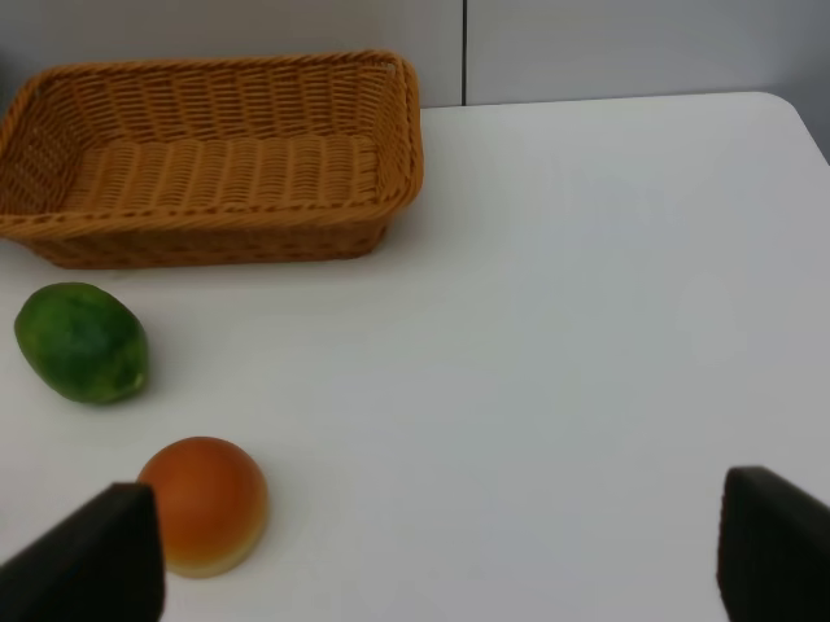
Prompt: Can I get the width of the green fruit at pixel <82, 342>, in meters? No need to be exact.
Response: 0.08 m.

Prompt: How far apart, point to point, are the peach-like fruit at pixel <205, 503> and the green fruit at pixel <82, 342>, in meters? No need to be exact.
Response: 0.13 m.

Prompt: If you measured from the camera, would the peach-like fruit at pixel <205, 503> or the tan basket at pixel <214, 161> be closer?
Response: The peach-like fruit.

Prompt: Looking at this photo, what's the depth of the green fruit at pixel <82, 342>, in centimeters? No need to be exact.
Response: 44 cm.

